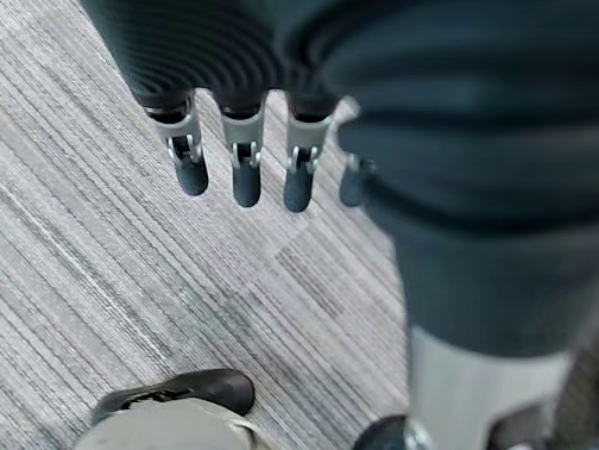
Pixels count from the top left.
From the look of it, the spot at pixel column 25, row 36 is 51.9 cm from the camera.
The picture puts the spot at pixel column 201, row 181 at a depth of 19.4 cm.
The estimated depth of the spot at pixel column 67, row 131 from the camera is 49.6 cm.
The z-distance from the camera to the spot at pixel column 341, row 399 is 48.1 cm.
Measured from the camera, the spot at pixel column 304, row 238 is 53.0 cm away.
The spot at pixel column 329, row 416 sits 47.3 cm from the camera.
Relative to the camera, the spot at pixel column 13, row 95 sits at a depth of 49.4 cm.
